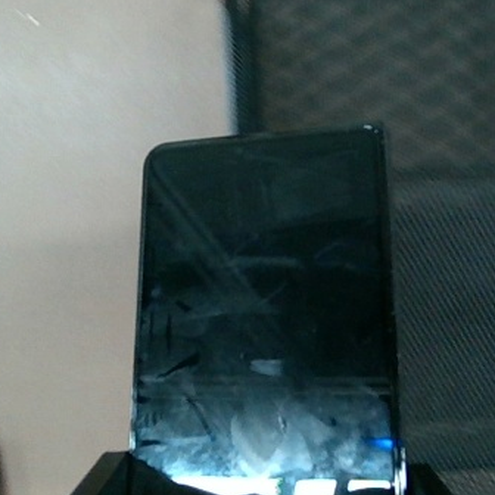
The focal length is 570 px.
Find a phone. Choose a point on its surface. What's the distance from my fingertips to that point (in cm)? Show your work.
Where the fingertips would meet: at (274, 478), depth ≈ 16.4 cm
Phone: at (267, 341), depth ≈ 14.7 cm
Forward = object depth − fingertip depth = 14.7 − 16.4 = -1.7 cm
Right of the fingertips ≈ -0.1 cm
Down from the fingertips ≈ -4.2 cm
Distance = √(forward² + right² + down²) = √((-1.7)² + (-0.1)² + (-4.2)²) = 4.5 cm
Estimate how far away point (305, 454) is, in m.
0.139
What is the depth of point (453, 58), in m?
0.393
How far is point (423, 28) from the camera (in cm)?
39.0
